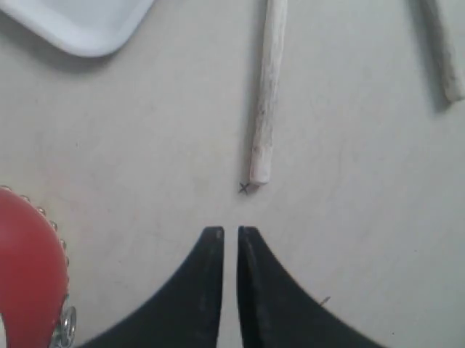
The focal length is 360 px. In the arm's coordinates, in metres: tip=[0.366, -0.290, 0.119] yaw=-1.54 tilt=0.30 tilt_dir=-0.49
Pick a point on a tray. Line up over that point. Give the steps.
Tray: at (86, 28)
Where the gripper would land: (204, 185)
Error right in the picture: about -0.074 m
Error up in the picture: about 0.101 m
Picture right, in the arm's axes = (cos(yaw), sin(yaw)) = (cos(-1.54), sin(-1.54)) = (0.031, -1.000)
Picture up, in the arm's axes = (-sin(yaw), cos(yaw)) = (1.000, 0.031)
Move = error right * picture right + error up * picture up = -0.074 * (0.031, -1.000) + 0.101 * (1.000, 0.031) = (0.099, 0.077) m
Target = tip + move = (0.366, -0.290) + (0.099, 0.077) = (0.465, -0.213) m
Distance to move = sqrt(0.099^2 + 0.077^2) = 0.125 m
Lined up to begin with (within 0.02 m)? 0.125 >= 0.02, so no
